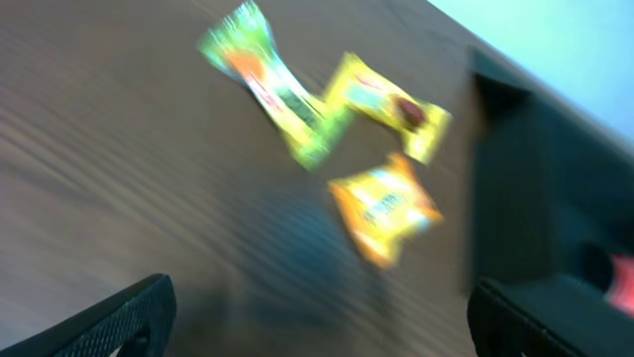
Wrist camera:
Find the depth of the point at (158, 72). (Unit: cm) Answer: It's 23.2 cm away.
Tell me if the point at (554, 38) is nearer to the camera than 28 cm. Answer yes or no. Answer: No.
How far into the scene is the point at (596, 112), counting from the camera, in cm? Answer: Maybe 58.7 cm.
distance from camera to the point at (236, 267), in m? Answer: Estimated at 0.189 m.
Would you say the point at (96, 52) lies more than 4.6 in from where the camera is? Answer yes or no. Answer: Yes.
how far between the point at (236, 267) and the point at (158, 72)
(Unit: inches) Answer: I get 6.0 in.
